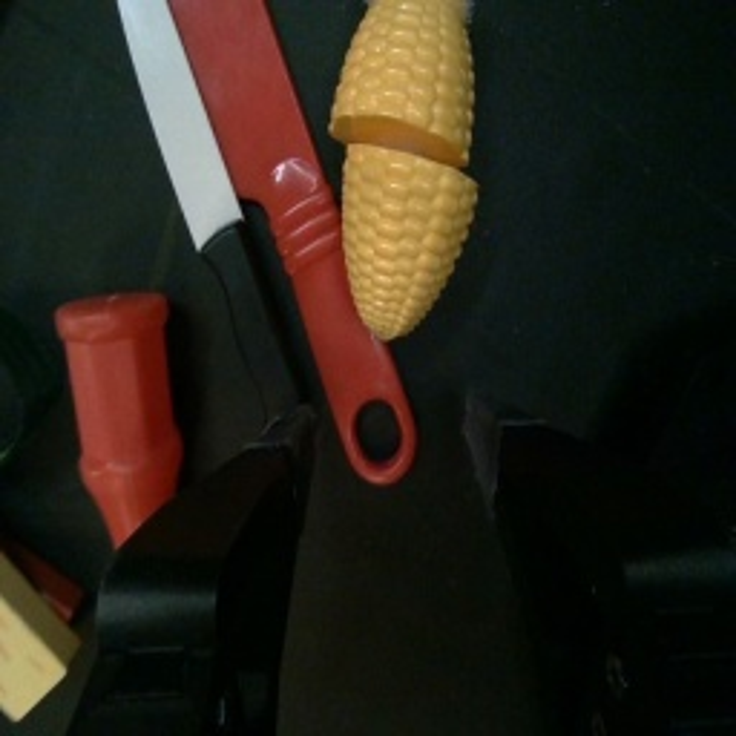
- point (398, 251) range from camera: 0.12 meters
- measured depth of point (541, 380): 0.16 meters
- point (685, 196) depth estimate: 0.15 meters
- point (44, 283) camera depth: 0.15 meters
- point (38, 96) range from camera: 0.14 meters
